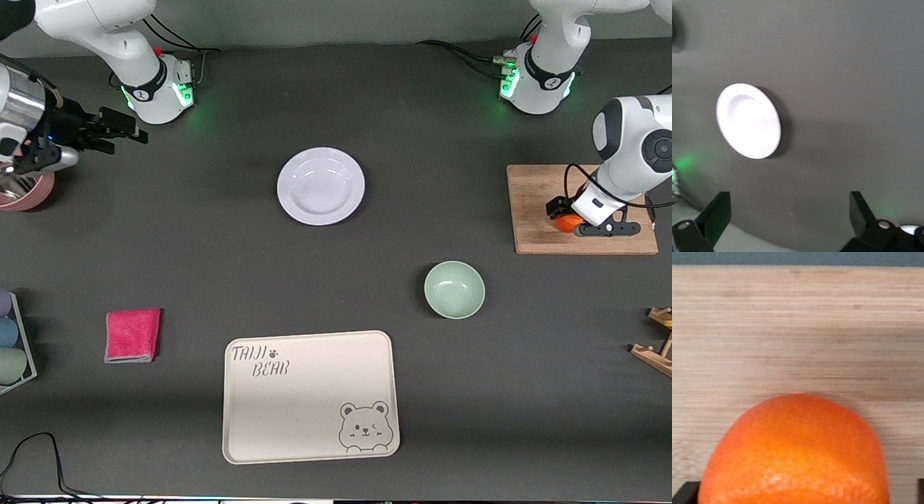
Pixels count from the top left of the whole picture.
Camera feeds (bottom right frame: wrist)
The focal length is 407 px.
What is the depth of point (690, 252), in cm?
16.7
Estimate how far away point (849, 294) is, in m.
0.158
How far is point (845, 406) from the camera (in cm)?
16.9
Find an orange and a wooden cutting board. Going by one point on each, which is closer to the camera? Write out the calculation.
Orange: pixel (794, 494), depth ≈ 11.8 cm
Wooden cutting board: pixel (815, 331), depth ≈ 16.2 cm
Comparison: 11.8 < 16.2
Answer: orange
